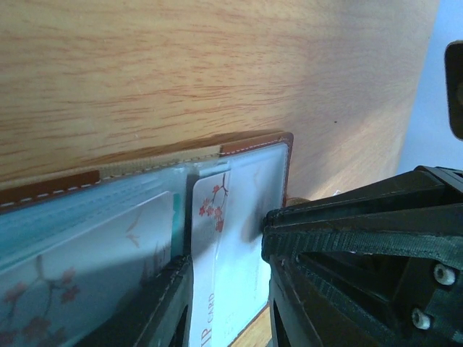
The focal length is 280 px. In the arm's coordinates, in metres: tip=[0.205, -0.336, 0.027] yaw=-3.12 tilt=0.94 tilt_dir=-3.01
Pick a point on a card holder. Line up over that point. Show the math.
Card holder: at (52, 212)
Going straight down, the gripper lands at: (190, 250)
Offset right in the picture ≈ -0.040 m
Offset up in the picture ≈ 0.034 m
Picture right, in the arm's axes = (cos(yaw), sin(yaw)) = (cos(-3.12), sin(-3.12)) = (-1.000, -0.022)
Picture up, in the arm's axes = (-sin(yaw), cos(yaw)) = (0.022, -1.000)
Move = offset right × picture right + offset up × picture up = -0.040 × (-1.000, -0.022) + 0.034 × (0.022, -1.000) = (0.041, -0.033) m
New position = tip + move = (0.205, -0.336) + (0.041, -0.033) = (0.246, -0.369) m
Distance to move = √(0.041² + (-0.033)²) = 0.053 m
Lined up already (within 0.02 m)? 0.053 ≥ 0.02, so no
